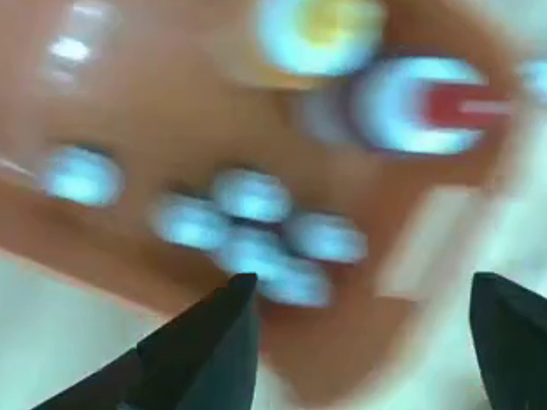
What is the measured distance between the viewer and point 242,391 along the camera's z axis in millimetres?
90

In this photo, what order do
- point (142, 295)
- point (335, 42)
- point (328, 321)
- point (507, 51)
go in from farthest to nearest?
point (328, 321) → point (142, 295) → point (507, 51) → point (335, 42)

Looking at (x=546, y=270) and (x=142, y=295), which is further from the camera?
(x=546, y=270)

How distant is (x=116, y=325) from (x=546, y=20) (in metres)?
0.25

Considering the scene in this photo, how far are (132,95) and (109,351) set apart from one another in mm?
109

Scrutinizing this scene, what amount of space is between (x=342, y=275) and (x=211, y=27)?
0.12m

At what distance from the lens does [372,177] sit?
25.4 cm

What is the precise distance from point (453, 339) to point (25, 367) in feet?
0.66

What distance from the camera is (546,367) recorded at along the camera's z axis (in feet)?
0.26

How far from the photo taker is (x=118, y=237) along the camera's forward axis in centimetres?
23.8

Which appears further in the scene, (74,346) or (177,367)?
(74,346)

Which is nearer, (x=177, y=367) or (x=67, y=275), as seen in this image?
(x=177, y=367)

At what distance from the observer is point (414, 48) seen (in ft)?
0.67

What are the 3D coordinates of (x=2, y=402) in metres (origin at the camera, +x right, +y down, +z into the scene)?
(-0.112, 0.082, 0.245)

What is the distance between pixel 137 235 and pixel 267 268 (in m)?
0.06

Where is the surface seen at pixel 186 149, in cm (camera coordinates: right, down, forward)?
(-3.5, -2.3, 24.0)

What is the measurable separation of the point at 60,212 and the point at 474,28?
0.17m

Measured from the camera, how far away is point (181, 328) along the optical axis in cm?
8.2

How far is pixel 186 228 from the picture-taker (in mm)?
216

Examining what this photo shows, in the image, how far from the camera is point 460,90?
15.1 cm

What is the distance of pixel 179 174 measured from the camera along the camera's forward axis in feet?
0.79

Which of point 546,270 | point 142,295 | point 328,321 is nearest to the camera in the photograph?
point 142,295

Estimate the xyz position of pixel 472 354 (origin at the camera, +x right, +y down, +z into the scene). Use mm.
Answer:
(106, 80, 296)
